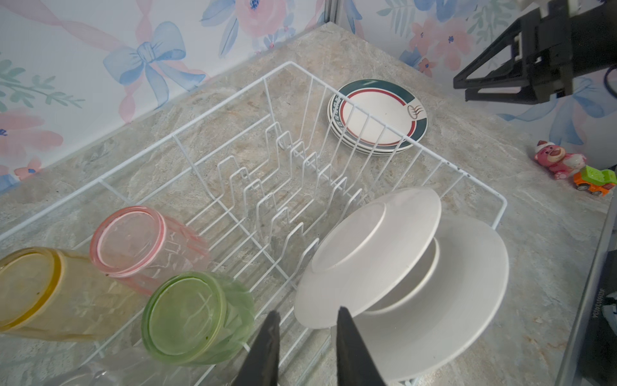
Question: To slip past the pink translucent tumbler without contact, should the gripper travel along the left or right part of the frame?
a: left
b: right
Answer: b

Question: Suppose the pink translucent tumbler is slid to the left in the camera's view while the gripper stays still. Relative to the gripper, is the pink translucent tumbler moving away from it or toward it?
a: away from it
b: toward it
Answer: a

